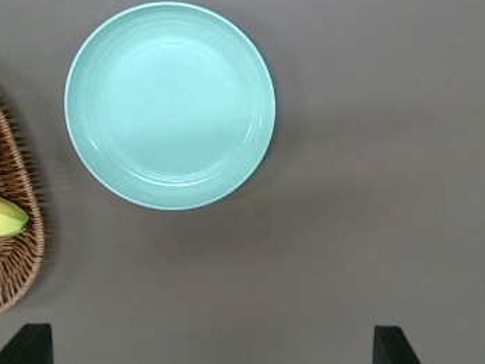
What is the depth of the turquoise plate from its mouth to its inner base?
~2.0 centimetres.
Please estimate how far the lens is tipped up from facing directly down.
~18 degrees.
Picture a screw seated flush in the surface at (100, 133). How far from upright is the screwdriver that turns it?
~27 degrees.
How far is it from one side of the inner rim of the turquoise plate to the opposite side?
~18.6 centimetres.
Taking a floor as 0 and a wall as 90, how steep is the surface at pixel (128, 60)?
~4 degrees.
